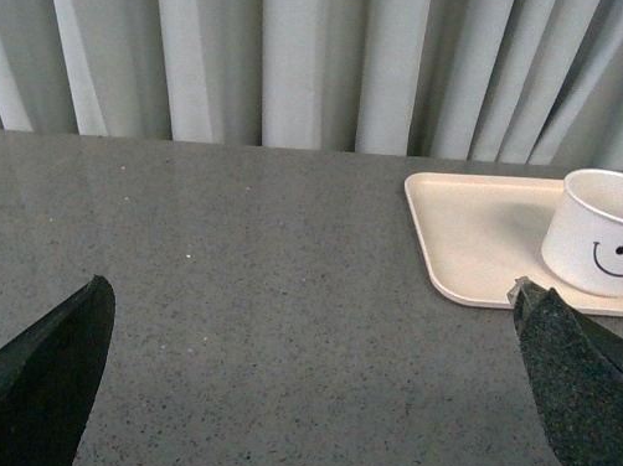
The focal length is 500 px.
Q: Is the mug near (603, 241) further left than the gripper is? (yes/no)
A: no
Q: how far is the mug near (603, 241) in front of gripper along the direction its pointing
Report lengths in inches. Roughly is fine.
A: 10 inches
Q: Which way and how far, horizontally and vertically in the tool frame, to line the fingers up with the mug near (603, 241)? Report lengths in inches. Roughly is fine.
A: right: 11 inches, then down: 7 inches
